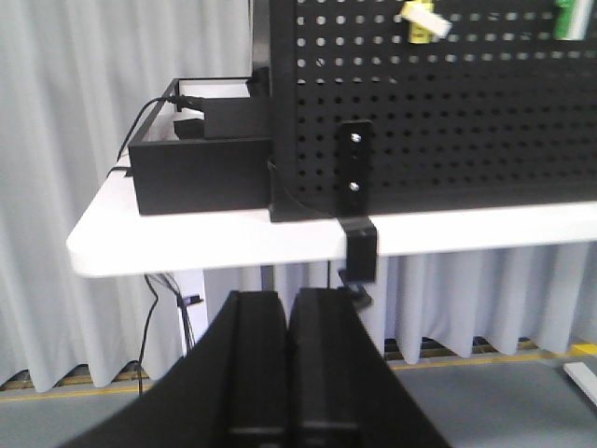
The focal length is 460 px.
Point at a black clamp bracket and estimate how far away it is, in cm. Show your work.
Location: (355, 134)
Opposite edges: (352, 121), (360, 282)
Apparent size = √((360 - 352)² + (282 - 121)²) = 161 px
Actual size ≈ 14.7 cm
Depth = focal length × actual size / apparent size = 460 × 14.7 / 161 = 42.0 cm
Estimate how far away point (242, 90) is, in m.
0.787
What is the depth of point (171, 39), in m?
1.025
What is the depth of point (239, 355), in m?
0.089
